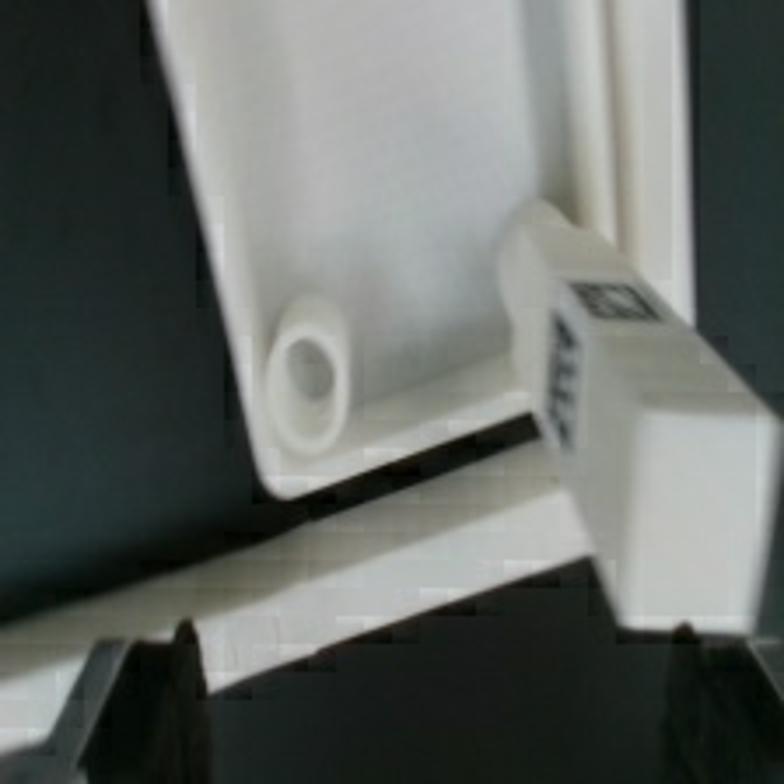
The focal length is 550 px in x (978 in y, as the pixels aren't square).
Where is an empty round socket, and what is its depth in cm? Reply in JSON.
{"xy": [309, 369], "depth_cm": 24.8}
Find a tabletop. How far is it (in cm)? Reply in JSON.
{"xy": [386, 211], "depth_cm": 23.6}
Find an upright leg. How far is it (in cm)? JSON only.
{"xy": [631, 404], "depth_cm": 12.4}
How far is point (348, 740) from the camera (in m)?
0.296
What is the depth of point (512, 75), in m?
0.227
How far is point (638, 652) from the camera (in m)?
0.293
